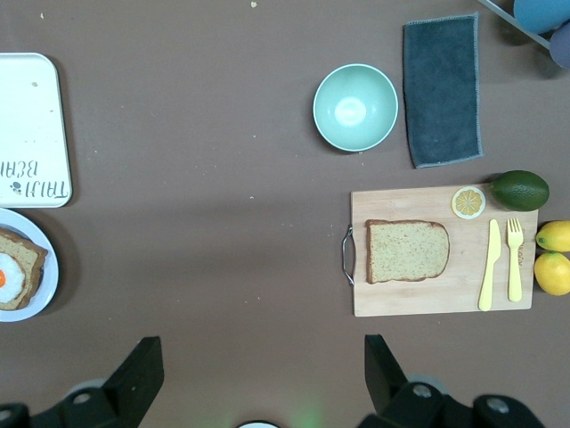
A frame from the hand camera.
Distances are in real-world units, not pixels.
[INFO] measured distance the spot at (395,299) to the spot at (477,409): 578 millimetres
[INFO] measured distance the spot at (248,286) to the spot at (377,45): 484 millimetres
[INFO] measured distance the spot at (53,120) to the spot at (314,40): 478 millimetres
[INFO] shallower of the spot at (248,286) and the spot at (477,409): the spot at (477,409)
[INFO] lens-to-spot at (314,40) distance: 574 millimetres
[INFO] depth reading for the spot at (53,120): 606 millimetres
